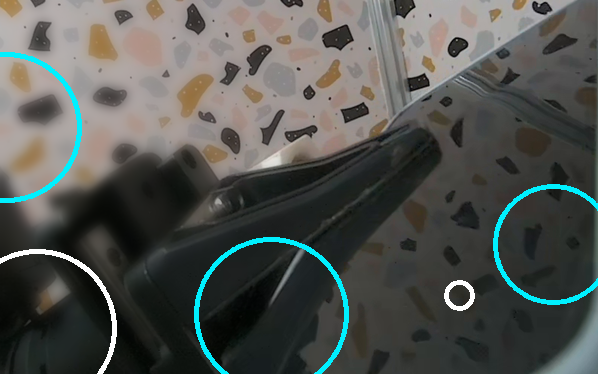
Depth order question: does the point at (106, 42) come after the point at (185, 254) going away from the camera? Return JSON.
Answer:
{"result": true}
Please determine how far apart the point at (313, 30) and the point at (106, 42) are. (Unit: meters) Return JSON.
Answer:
{"result_m": 0.348}
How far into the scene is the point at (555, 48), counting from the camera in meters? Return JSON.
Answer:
{"result_m": 0.134}
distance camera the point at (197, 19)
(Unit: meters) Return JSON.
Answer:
{"result_m": 0.787}
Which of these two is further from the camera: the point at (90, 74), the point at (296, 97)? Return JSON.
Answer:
{"result": "point at (296, 97)"}
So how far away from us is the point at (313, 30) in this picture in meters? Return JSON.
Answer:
{"result_m": 0.876}
